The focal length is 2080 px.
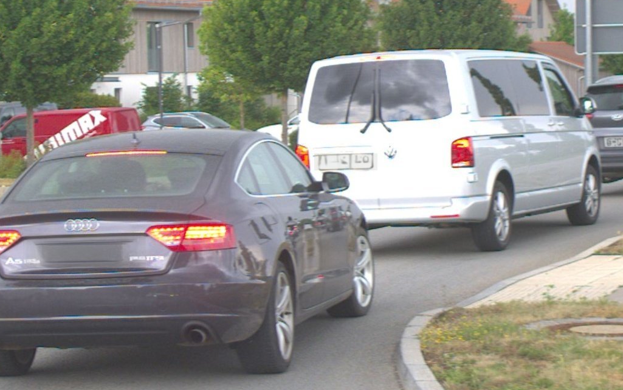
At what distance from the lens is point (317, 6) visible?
2027 inches

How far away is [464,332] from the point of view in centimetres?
1303

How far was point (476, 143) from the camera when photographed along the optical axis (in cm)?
1924

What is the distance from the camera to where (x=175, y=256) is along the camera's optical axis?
10999mm

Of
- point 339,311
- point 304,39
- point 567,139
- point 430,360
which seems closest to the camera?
point 430,360

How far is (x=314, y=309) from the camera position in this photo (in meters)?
12.4

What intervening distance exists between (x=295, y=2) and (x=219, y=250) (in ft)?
134

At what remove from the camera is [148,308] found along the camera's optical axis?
35.8ft

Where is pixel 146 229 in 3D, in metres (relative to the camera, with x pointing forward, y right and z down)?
(11.02, -0.87, 0.18)

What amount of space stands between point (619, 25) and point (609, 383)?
208 feet

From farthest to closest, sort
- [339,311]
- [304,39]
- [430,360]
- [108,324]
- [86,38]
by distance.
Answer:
[304,39], [86,38], [339,311], [430,360], [108,324]

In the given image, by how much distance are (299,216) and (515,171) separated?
8.07 meters

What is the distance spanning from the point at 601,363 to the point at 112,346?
264 cm

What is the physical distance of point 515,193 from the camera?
2012cm

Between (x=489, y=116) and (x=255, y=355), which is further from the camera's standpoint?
(x=489, y=116)

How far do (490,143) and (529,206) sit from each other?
1.25 metres

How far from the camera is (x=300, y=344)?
12.0 m

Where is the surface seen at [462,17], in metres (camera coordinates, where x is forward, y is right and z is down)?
(62.55, 4.52, -5.29)

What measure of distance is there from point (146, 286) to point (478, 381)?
1.79 m

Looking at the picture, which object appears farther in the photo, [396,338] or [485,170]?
[485,170]

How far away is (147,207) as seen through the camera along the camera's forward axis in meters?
11.1

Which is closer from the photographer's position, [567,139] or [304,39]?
[567,139]

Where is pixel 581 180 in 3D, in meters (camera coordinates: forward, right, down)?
(22.01, 2.84, -0.15)
